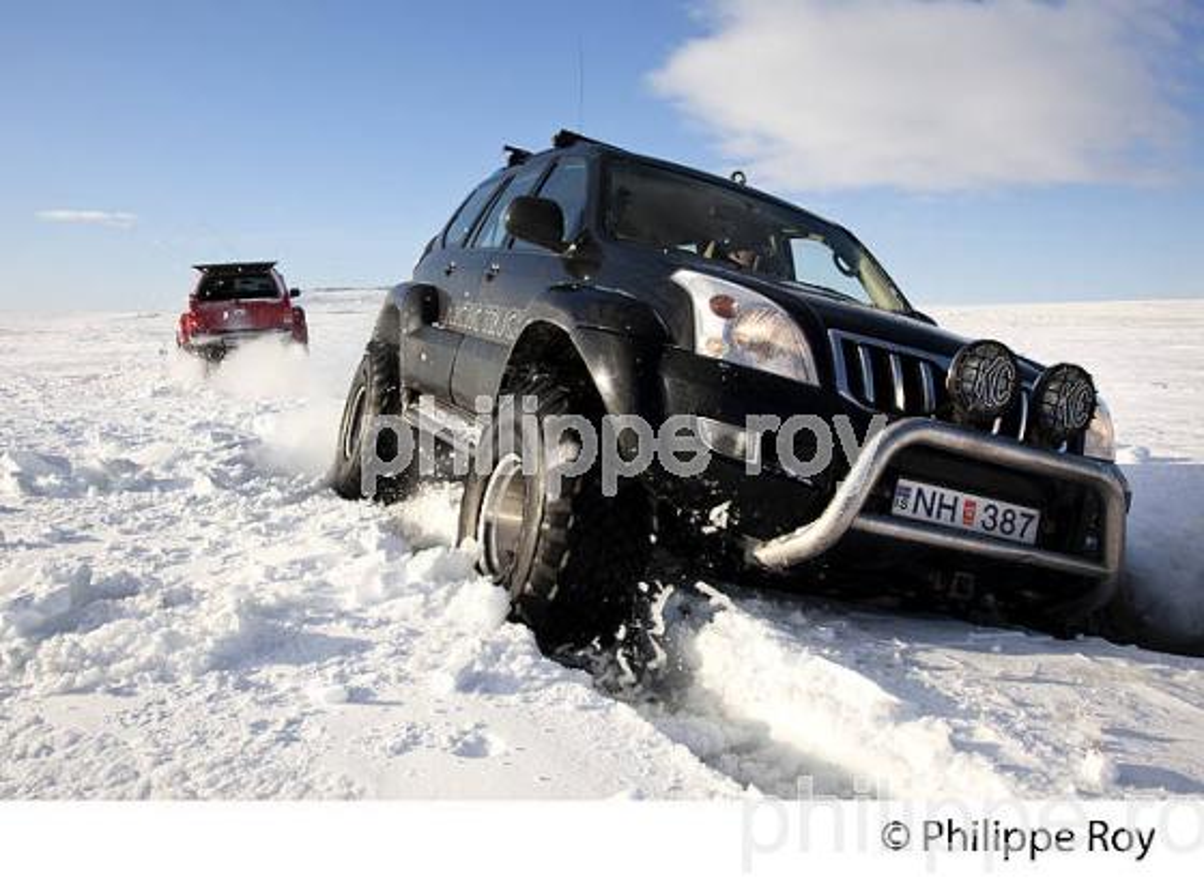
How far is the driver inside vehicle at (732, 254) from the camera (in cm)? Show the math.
Opposite edges: (704, 247), (762, 260)
Actual span ~ 25.4 cm
Apparent span = sqrt((762 - 704)**2 + (260 - 247)**2) = 59 px
Focal length ~ 920 px
Distance = focal length * actual span / apparent span = 920 * 25.4 / 59 = 396.1 cm
